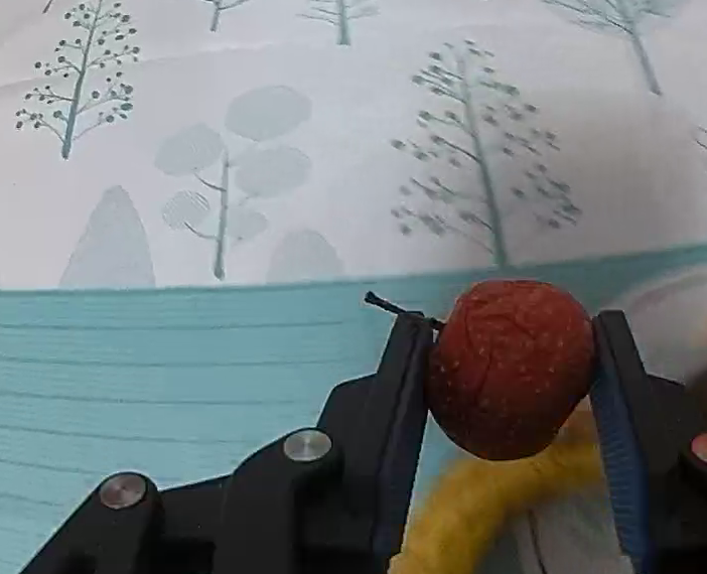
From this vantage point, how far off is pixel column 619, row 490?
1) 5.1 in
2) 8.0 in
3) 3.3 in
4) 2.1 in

3)

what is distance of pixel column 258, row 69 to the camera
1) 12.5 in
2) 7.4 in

1)

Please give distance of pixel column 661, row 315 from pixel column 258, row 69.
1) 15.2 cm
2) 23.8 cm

2)

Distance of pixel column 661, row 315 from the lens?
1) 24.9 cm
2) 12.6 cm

1)

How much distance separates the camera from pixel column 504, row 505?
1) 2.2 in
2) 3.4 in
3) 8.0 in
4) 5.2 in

3)

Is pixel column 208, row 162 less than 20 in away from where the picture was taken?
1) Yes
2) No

1)

